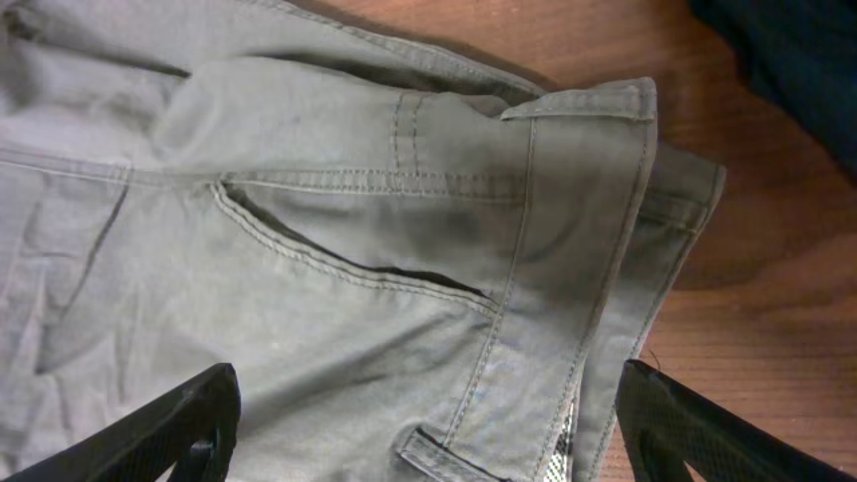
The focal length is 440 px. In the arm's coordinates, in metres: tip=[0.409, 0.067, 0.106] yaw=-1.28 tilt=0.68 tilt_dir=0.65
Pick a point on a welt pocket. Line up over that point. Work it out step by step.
Welt pocket: at (426, 283)
Where the gripper would land: (492, 359)
Error right in the image ~ -0.033 m
Error up in the image ~ 0.037 m
Image right, in the arm's axes = (cos(yaw), sin(yaw)) = (cos(-1.28), sin(-1.28)) = (0.287, -0.958)
Image up, in the arm's axes = (-sin(yaw), cos(yaw)) = (0.958, 0.287)
Move = error right * image right + error up * image up = -0.033 * (0.287, -0.958) + 0.037 * (0.958, 0.287) = (0.026, 0.042) m
Target = tip + move = (0.409, 0.067) + (0.026, 0.042) = (0.435, 0.109) m
Distance to move = sqrt(0.026**2 + 0.042**2) = 0.049 m
Lined up already (within 0.02 m)? 0.049 >= 0.02, so no
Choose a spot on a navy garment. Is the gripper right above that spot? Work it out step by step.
Navy garment: at (790, 35)
Where the gripper would land: (492, 359)
Error right in the image ~ 0.118 m
Error up in the image ~ 0.122 m
Image right, in the arm's axes = (cos(yaw), sin(yaw)) = (cos(-1.28), sin(-1.28)) = (0.287, -0.958)
Image up, in the arm's axes = (-sin(yaw), cos(yaw)) = (0.958, 0.287)
Move = error right * image right + error up * image up = 0.118 * (0.287, -0.958) + 0.122 * (0.958, 0.287) = (0.151, -0.078) m
Target = tip + move = (0.409, 0.067) + (0.151, -0.078) = (0.560, -0.011) m
Distance to move = sqrt(0.151**2 + (-0.078)**2) = 0.170 m
Lined up (within 0.02 m)? 0.170 >= 0.02, so no
